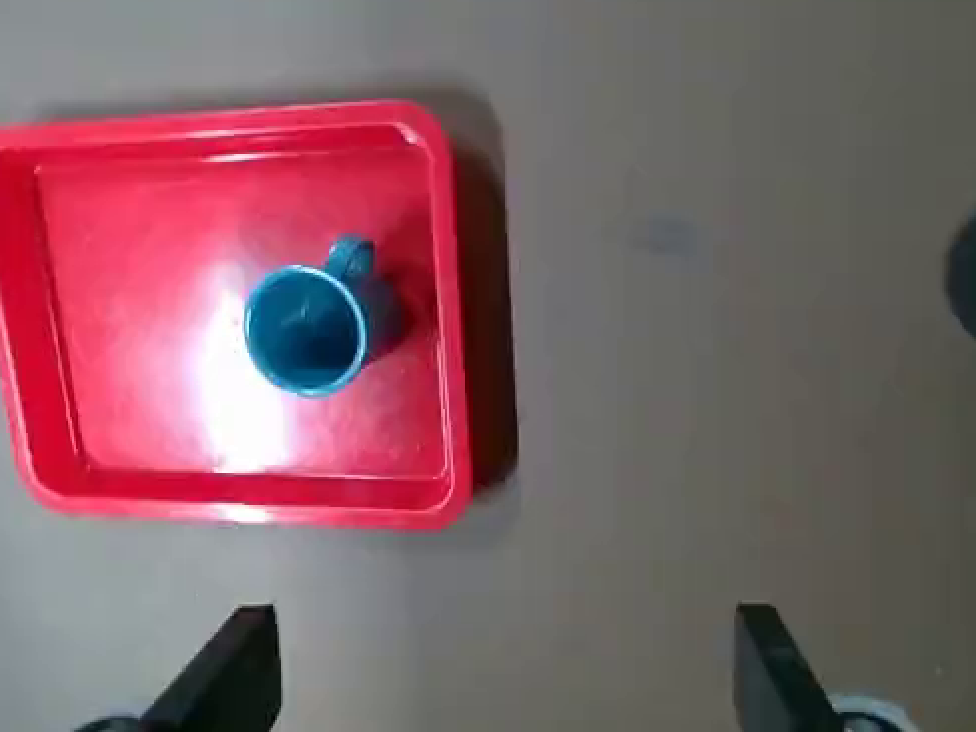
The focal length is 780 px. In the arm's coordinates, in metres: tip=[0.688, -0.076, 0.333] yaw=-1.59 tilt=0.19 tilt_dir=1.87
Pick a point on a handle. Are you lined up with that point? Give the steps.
Handle: at (350, 262)
Going straight down, the gripper lands at: (642, 336)
Error right in the picture ≈ -0.161 m
Error up in the picture ≈ 0.049 m
Picture right, in the arm's axes = (cos(yaw), sin(yaw)) = (cos(-1.59), sin(-1.59)) = (-0.019, -1.000)
Picture up, in the arm's axes = (-sin(yaw), cos(yaw)) = (1.000, -0.019)
Move = error right × picture right + error up × picture up = -0.161 × (-0.019, -1.000) + 0.049 × (1.000, -0.019) = (0.052, 0.160) m
New position = tip + move = (0.688, -0.076) + (0.052, 0.160) = (0.740, 0.084) m
Distance to move = √(0.052² + 0.160²) = 0.168 m
Lined up (within 0.02 m)? 0.168 ≥ 0.02, so no
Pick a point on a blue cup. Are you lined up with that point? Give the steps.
Blue cup: at (316, 326)
Going straight down, the gripper lands at: (642, 336)
Error right in the picture ≈ -0.205 m
Error up in the picture ≈ 0.005 m
Picture right, in the arm's axes = (cos(yaw), sin(yaw)) = (cos(-1.59), sin(-1.59)) = (-0.019, -1.000)
Picture up, in the arm's axes = (-sin(yaw), cos(yaw)) = (1.000, -0.019)
Move = error right × picture right + error up × picture up = -0.205 × (-0.019, -1.000) + 0.005 × (1.000, -0.019) = (0.009, 0.205) m
New position = tip + move = (0.688, -0.076) + (0.009, 0.205) = (0.697, 0.129) m
Distance to move = √(0.009² + 0.205²) = 0.205 m
Lined up (within 0.02 m)? 0.205 ≥ 0.02, so no
